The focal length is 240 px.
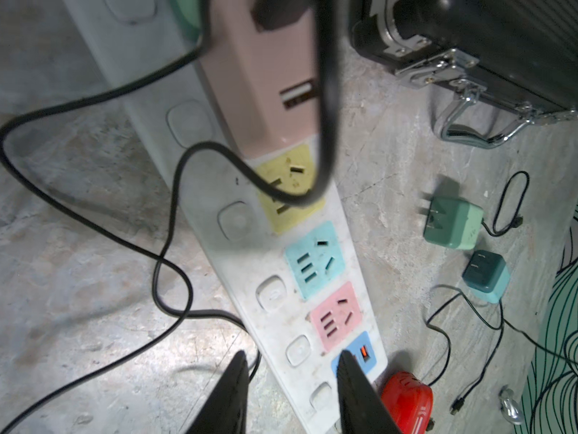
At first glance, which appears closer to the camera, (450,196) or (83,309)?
(83,309)

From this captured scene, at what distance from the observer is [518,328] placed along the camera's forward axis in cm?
38.5

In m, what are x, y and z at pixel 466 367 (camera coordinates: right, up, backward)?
(0.239, -0.190, -0.320)

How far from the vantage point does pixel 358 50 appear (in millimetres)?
156

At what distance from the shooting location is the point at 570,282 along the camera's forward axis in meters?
0.45

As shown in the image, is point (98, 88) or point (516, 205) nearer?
point (98, 88)

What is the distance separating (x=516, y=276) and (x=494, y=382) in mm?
167

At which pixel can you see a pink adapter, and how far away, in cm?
(261,75), 6.6 cm

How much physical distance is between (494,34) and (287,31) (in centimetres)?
13.3

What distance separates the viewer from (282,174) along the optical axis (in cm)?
12.1

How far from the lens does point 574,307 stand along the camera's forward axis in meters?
0.45

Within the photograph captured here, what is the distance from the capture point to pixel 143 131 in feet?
0.30

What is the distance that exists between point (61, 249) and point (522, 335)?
606 millimetres

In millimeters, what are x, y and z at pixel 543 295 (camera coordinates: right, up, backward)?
(446, -129, -415)

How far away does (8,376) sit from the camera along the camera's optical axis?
0.356ft

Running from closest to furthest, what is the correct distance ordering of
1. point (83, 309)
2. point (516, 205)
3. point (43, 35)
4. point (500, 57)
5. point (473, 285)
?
point (43, 35) → point (83, 309) → point (500, 57) → point (473, 285) → point (516, 205)

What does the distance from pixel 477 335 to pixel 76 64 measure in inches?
17.85

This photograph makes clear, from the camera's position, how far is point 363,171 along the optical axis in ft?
0.60
